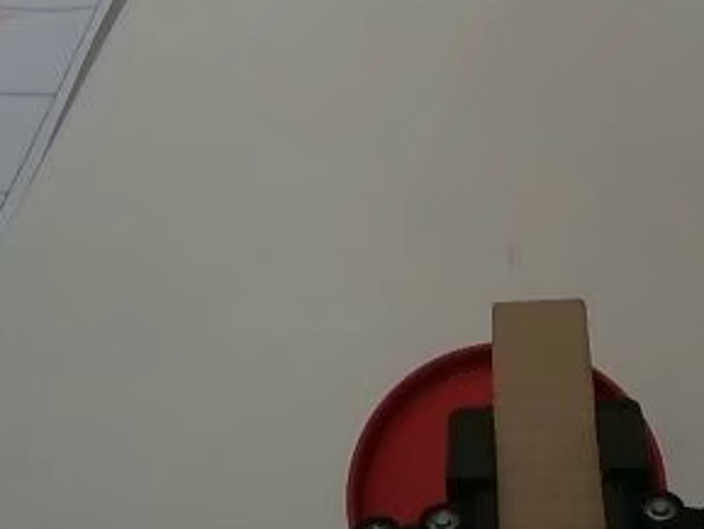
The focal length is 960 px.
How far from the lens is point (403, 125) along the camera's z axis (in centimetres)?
26.2

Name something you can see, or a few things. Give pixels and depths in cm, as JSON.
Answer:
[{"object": "stamp", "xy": [546, 418], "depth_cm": 17.1}]

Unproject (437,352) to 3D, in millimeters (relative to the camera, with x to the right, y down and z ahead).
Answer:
(21, 20, 228)

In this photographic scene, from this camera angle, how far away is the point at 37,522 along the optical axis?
219 millimetres

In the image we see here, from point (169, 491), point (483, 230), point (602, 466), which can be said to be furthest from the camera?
point (483, 230)

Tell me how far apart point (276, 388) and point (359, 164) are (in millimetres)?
64

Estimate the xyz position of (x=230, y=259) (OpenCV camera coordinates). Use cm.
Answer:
(-2.9, -0.2, 24.8)

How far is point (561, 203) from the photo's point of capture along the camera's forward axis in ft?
0.797

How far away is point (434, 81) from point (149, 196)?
0.269 feet

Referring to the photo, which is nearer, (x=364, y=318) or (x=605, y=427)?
(x=605, y=427)

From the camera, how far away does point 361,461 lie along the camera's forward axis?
0.688 feet

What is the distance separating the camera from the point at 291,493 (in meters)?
0.216

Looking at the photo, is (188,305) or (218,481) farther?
(188,305)

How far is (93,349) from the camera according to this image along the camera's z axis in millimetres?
240

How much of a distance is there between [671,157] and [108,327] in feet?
0.485

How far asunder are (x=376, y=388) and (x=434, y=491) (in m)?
0.032

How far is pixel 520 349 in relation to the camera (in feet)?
0.583

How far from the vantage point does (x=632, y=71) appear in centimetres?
26.0
